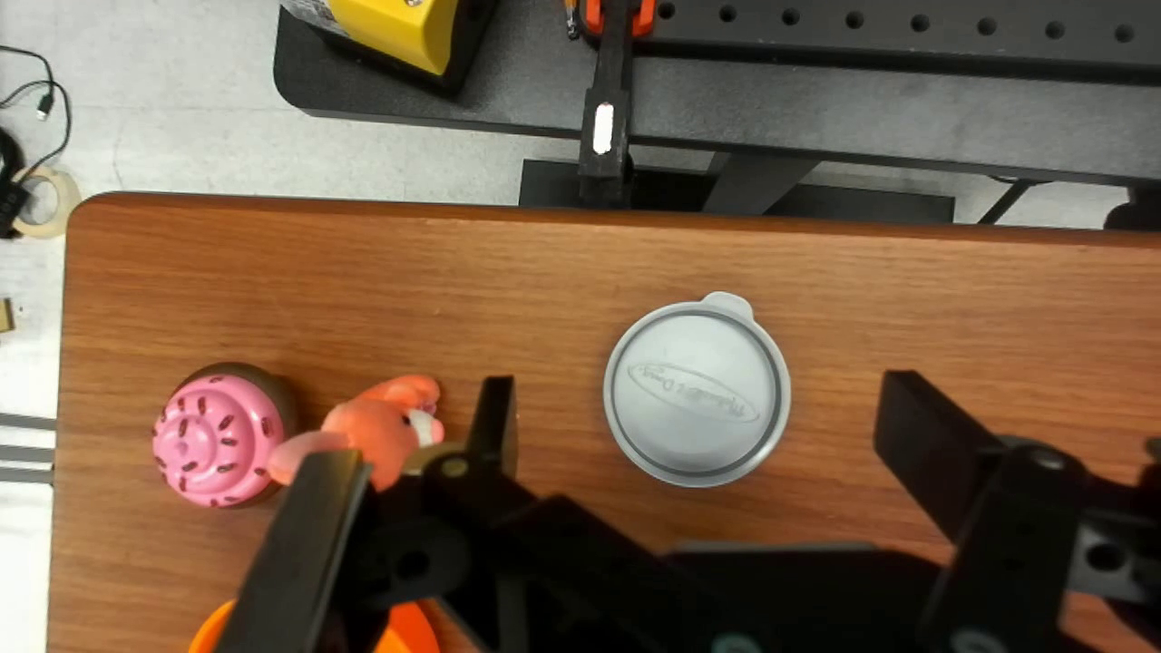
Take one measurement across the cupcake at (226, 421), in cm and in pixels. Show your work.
True size ~ 4.9 cm
Edge pixels: (196, 504), (248, 365)
Size in pixels = sqrt((248 - 196)**2 + (504 - 365)**2) = 148 px
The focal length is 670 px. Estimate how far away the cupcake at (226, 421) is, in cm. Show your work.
Depth = focal length * true size / size in pixels = 670 * 4.9 / 148 = 22.2 cm
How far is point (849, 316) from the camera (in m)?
0.25
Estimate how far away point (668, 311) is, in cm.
24.9
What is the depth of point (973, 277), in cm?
24.5
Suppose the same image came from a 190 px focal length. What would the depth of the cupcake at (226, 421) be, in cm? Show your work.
Depth = focal length * true size / size in pixels = 190 * 4.9 / 148 = 6.3 cm
